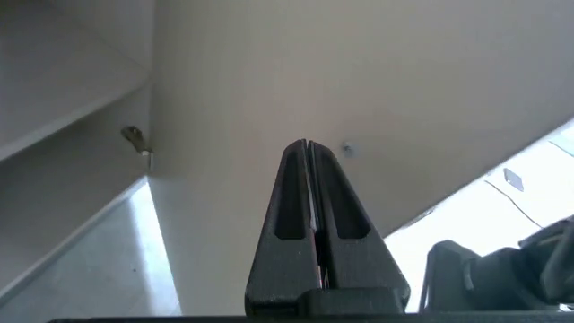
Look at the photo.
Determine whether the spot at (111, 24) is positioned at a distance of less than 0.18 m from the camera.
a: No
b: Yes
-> a
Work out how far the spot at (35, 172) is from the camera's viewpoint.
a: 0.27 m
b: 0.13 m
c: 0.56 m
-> c
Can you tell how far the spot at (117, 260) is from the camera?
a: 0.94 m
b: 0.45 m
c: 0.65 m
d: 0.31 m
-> c
